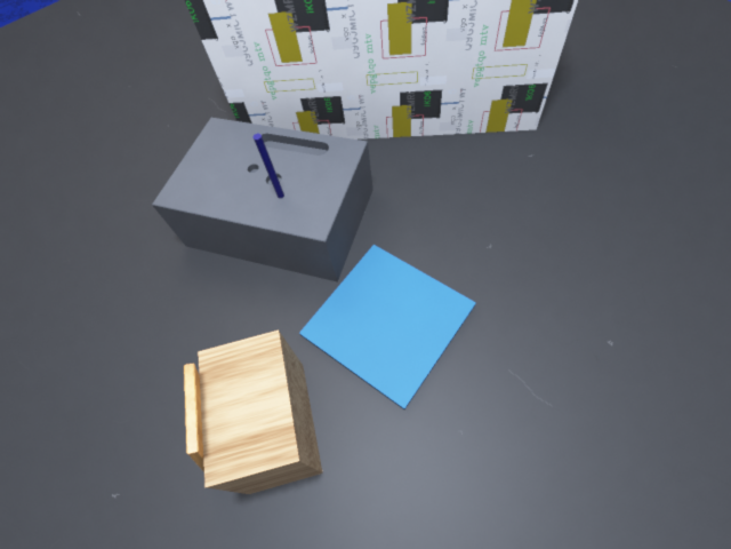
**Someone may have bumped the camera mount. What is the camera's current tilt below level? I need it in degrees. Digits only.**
60

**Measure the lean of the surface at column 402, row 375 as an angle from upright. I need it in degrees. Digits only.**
90

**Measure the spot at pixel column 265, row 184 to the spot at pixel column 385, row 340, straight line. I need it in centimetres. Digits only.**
13

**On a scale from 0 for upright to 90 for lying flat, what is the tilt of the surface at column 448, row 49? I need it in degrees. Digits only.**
0

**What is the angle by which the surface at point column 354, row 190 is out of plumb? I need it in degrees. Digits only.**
0

